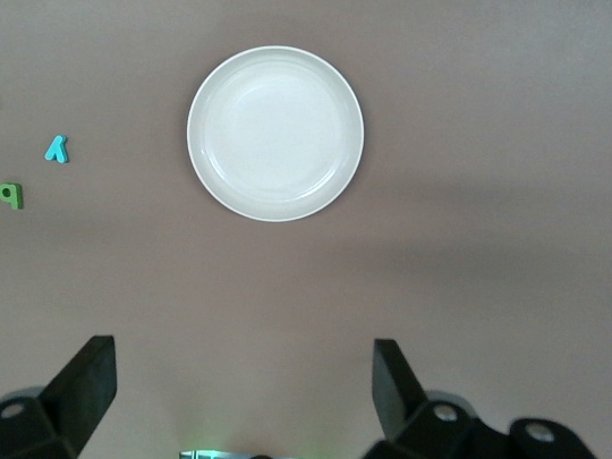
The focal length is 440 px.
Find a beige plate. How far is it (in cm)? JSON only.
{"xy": [275, 134], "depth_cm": 51.1}
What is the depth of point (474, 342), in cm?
58.1
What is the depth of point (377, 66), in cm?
49.2
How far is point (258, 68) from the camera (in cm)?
48.8
